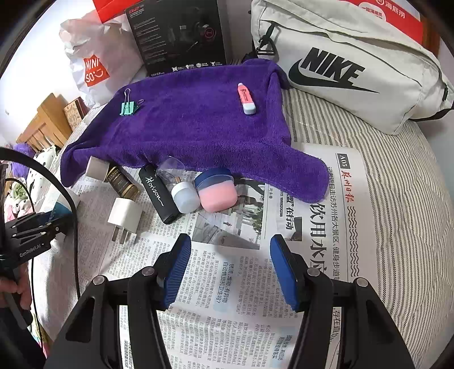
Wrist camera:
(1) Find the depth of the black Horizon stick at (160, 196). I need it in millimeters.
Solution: The camera is 163 millimeters from the black Horizon stick at (160, 196).
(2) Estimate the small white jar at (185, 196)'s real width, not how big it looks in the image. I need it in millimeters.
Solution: Around 22 millimeters, I'd say.
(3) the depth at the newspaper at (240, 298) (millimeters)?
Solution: It's about 118 millimeters away.
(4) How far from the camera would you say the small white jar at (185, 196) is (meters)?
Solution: Maybe 0.150 meters.
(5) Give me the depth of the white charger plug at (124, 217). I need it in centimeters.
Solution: 14.3 centimeters or so.
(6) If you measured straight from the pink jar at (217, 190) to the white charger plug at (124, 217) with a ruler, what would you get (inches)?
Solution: Just about 3.7 inches.
